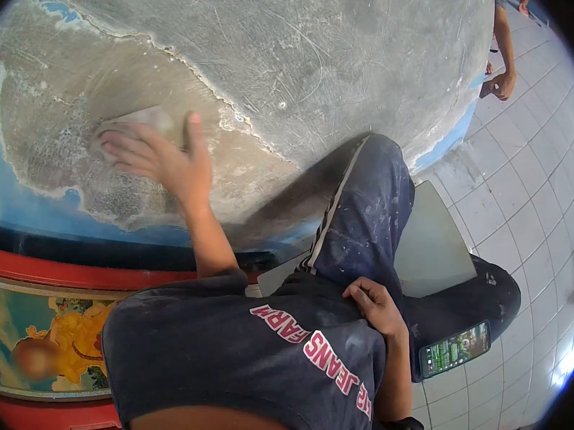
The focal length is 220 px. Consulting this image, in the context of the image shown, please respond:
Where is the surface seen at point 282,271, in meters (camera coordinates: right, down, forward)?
(-0.013, 0.171, 0.659)

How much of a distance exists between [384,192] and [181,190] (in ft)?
1.15

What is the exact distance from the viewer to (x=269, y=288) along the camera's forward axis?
65.2cm

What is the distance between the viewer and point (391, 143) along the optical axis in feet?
1.34

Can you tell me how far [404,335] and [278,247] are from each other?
2.584 feet

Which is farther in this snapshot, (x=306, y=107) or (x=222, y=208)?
(x=222, y=208)

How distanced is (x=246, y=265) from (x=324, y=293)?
0.51 m

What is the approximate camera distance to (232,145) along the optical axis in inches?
13.39

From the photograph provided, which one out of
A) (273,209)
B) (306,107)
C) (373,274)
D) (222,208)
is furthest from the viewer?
(273,209)

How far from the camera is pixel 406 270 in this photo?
472 millimetres

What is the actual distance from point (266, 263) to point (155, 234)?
1.821ft

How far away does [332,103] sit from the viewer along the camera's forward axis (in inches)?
13.14

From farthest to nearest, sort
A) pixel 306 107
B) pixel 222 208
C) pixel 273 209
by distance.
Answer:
pixel 273 209 > pixel 222 208 > pixel 306 107

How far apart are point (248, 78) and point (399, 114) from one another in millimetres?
362

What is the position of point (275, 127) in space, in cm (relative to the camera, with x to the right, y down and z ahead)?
(-1.7, -14.3, 34.2)

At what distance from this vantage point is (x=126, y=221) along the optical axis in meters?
0.38

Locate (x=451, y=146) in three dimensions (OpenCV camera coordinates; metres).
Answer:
(0.720, -0.295, 0.723)

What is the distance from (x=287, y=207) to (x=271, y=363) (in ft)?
1.70

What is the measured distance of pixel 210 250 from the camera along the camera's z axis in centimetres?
33.5

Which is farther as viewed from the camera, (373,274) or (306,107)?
(373,274)

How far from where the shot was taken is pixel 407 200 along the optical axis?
45.4cm

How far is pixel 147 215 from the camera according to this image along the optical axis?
400 mm
